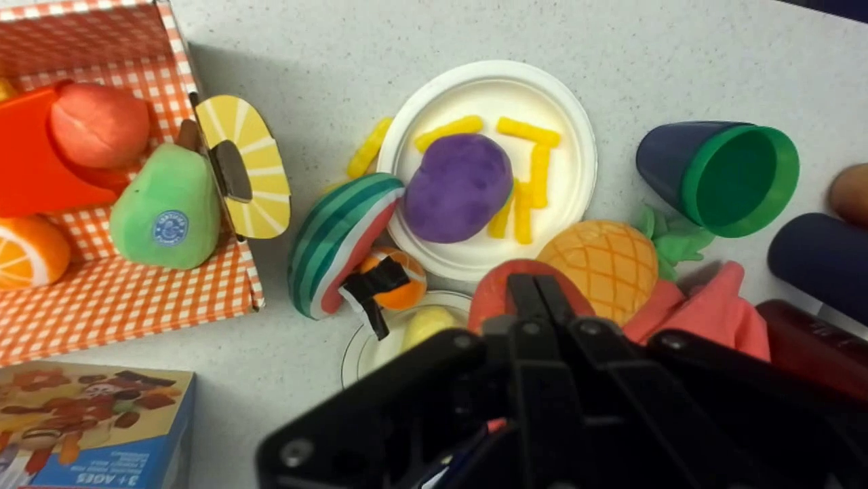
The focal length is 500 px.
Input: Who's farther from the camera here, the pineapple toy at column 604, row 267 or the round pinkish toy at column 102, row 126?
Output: the pineapple toy
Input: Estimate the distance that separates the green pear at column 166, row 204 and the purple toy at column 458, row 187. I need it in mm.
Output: 182 millimetres
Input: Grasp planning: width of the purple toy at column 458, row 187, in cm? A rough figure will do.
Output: 6 centimetres
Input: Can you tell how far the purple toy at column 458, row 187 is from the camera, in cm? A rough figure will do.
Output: 33 centimetres
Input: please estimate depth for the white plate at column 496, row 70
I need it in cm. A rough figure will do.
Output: 35 centimetres
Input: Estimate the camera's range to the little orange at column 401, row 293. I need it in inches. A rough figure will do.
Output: 14 inches
